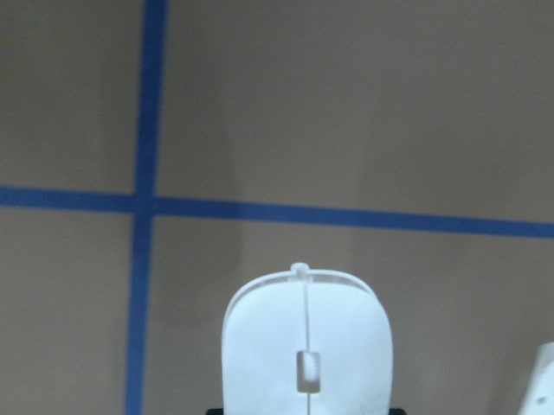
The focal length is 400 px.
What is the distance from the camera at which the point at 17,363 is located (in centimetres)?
21.4

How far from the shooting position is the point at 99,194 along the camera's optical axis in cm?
19.9

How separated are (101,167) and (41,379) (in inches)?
4.91

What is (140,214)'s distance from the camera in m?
0.206

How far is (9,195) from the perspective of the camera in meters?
0.190

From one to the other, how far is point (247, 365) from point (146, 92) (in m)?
0.131

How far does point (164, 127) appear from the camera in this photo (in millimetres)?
196

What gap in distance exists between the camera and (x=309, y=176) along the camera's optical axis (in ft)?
0.718

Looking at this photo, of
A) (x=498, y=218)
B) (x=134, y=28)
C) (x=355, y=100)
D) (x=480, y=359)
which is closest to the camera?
(x=134, y=28)

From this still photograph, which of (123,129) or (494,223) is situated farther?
(494,223)

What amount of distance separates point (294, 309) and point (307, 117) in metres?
0.102

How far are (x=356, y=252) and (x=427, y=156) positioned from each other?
0.068m

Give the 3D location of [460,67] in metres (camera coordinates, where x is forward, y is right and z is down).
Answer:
(0.219, 0.100, -0.077)

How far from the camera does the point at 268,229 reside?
0.222 meters

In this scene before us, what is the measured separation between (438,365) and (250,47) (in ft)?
0.768

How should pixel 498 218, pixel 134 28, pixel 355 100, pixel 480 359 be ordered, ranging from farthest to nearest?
pixel 480 359 > pixel 498 218 > pixel 355 100 > pixel 134 28

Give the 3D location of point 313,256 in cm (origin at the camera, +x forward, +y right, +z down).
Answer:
(23.2, 2.1, 2.7)

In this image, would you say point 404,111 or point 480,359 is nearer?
point 404,111

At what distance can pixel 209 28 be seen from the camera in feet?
0.615

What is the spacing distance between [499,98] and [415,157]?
6.0 cm

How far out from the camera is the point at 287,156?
0.700 feet

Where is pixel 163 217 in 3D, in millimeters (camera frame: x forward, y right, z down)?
(208, -59, 4)

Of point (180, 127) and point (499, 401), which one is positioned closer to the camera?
point (180, 127)
